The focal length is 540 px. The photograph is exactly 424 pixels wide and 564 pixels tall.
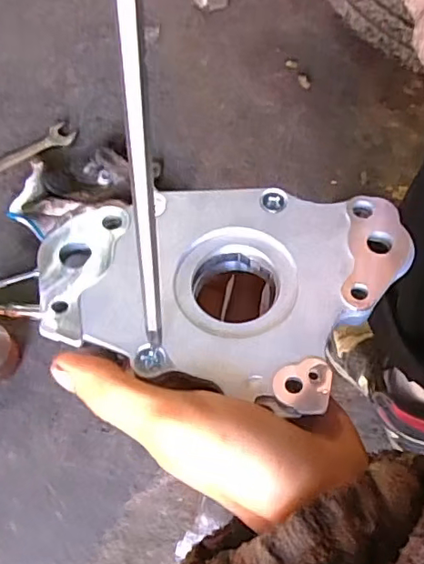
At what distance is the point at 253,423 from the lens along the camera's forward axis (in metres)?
0.190

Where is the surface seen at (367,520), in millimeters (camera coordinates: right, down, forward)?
(53, 82, 167)

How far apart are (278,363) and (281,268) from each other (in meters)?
0.046

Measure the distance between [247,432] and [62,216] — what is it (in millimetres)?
656

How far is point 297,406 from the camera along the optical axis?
0.202 m

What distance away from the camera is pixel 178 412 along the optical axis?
0.623ft

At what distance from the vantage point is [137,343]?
221 mm

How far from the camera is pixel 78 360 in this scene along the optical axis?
219mm

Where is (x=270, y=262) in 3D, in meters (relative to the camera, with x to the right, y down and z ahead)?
(0.027, -0.006, 0.242)

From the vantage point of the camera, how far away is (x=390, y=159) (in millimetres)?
923

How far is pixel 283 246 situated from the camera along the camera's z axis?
0.793ft

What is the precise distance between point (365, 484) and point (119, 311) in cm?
12.1

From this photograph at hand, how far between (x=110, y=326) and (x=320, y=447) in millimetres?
99

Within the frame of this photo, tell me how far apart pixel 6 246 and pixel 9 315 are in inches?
4.78

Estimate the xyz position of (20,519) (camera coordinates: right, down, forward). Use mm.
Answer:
(-235, 298, 644)

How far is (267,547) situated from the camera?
16.8 cm

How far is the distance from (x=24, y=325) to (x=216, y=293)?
1.704 feet

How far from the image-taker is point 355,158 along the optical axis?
926 millimetres
